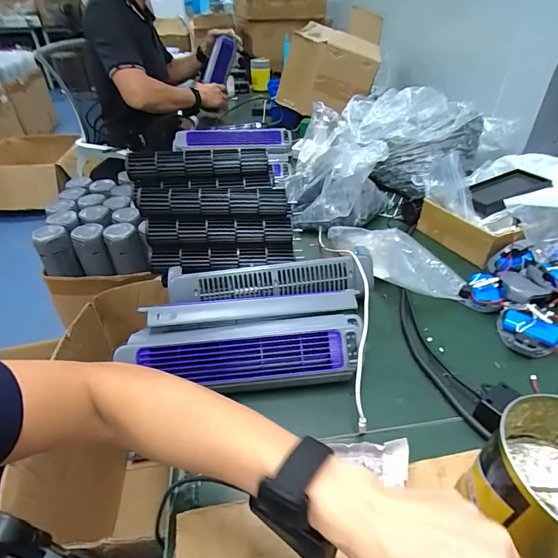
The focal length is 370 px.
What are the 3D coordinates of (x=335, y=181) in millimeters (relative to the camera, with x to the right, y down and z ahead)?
(103, -176, 670)

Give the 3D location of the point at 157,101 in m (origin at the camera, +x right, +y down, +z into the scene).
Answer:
(-0.352, -0.513, 1.075)

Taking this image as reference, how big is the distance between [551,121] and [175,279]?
750 mm

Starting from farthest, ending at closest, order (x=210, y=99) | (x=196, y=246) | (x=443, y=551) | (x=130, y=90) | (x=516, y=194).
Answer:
(x=210, y=99) → (x=130, y=90) → (x=516, y=194) → (x=196, y=246) → (x=443, y=551)

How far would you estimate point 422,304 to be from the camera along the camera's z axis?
59.7 cm

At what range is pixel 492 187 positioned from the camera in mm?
719

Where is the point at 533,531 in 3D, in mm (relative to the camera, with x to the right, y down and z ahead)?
(180, 179, 263)

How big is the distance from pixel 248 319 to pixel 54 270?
2.273 ft

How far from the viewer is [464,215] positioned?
26.98 inches

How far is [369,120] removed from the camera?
28.88 inches

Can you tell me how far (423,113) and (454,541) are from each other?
816 mm

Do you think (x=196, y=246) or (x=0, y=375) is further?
(x=196, y=246)

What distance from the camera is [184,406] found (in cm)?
27.3

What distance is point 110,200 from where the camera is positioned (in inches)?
40.76

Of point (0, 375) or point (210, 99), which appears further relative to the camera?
point (210, 99)

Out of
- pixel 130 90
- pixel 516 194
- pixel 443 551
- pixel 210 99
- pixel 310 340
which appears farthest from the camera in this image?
pixel 210 99

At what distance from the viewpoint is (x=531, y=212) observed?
631mm

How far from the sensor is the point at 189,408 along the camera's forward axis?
0.272 metres

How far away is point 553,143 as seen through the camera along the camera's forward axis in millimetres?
723

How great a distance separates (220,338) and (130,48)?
1086mm

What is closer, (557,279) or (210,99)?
(557,279)

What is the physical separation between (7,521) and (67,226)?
0.694 meters

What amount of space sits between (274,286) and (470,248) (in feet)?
1.205
